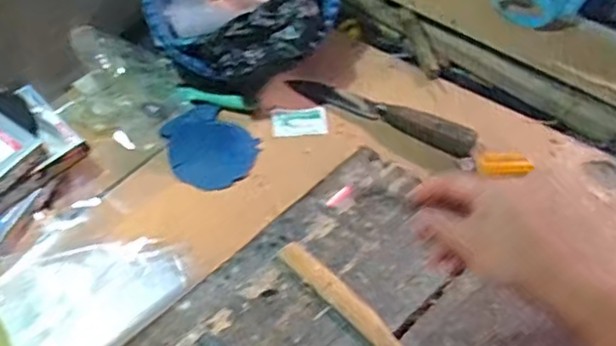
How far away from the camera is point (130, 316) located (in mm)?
584

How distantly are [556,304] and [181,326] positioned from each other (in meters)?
0.32

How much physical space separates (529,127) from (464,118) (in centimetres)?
7.4

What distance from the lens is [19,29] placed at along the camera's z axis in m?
0.72

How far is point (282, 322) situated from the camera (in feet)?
1.88

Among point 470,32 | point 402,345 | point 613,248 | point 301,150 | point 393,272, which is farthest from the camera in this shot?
point 470,32

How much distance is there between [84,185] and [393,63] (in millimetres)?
437

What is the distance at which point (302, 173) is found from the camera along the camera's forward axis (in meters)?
0.74

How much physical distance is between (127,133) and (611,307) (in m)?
0.58

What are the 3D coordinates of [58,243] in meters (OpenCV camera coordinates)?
(-0.271, 0.076, 0.648)

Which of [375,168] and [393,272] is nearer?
[393,272]

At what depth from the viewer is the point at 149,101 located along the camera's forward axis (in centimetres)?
81.0

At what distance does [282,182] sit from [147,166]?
6.57 inches

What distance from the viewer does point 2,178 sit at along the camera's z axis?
0.64 meters

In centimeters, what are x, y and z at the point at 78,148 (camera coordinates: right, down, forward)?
(-26.8, -2.9, 70.8)

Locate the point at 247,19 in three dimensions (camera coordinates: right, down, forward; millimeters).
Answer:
(-74, -177, 747)

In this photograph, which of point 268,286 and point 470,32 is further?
point 470,32

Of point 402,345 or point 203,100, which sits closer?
point 402,345

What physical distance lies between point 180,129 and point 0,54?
0.23 m

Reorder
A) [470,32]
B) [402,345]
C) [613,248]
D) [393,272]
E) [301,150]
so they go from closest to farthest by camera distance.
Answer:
[402,345], [393,272], [613,248], [301,150], [470,32]

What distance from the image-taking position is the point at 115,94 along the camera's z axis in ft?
2.63

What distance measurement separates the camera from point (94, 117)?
31.12 inches

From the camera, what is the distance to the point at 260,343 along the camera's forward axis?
557 millimetres
